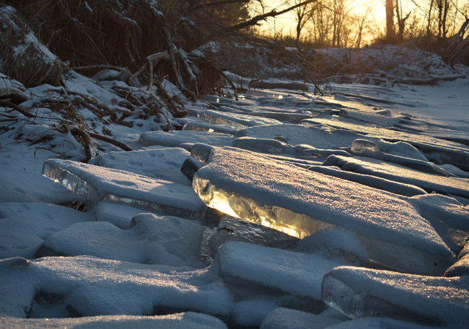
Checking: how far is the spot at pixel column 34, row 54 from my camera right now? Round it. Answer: 129 inches
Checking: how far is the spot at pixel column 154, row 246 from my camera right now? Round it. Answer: 64 inches
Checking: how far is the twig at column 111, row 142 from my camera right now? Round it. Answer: 107 inches
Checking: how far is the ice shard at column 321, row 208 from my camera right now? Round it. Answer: 62 inches
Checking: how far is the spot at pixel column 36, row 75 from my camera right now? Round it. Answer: 128 inches
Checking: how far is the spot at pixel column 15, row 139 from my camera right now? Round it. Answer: 97 inches
